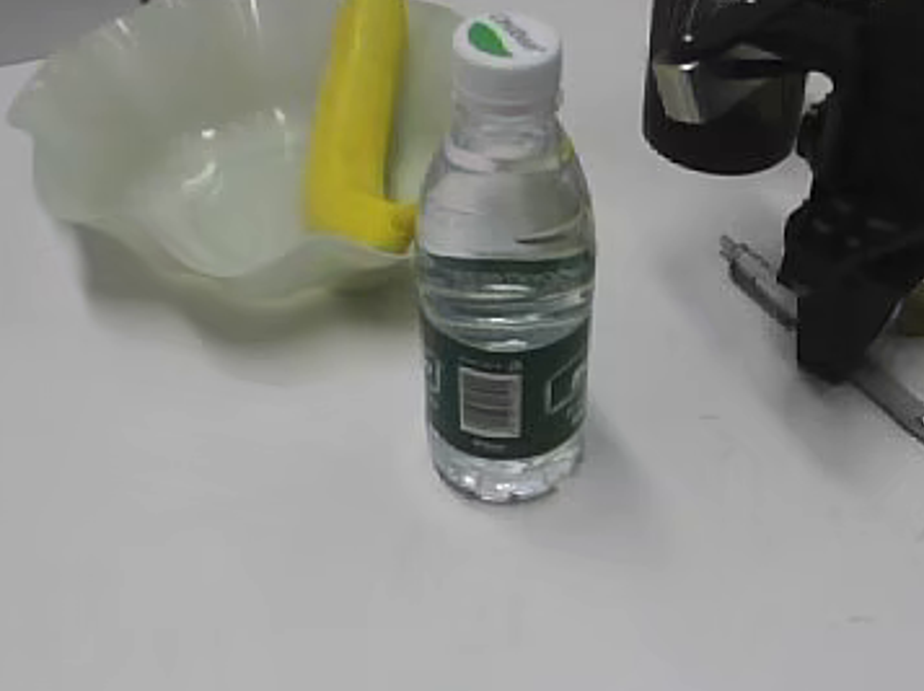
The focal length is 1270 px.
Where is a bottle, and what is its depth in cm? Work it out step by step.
Location: (503, 244)
Edges: (418, 257), (594, 257)
Span in the image = 594 − 418 = 176 px
Physical span ≈ 5.5 cm
Depth = focal length × physical span / span in the image = 1270 × 5.5 / 176 = 39.7 cm
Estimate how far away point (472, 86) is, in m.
0.355
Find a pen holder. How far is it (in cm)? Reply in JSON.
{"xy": [762, 115], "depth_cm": 60.1}
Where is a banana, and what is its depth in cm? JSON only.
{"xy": [348, 205], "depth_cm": 51.6}
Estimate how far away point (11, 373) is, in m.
0.498
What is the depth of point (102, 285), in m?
0.537
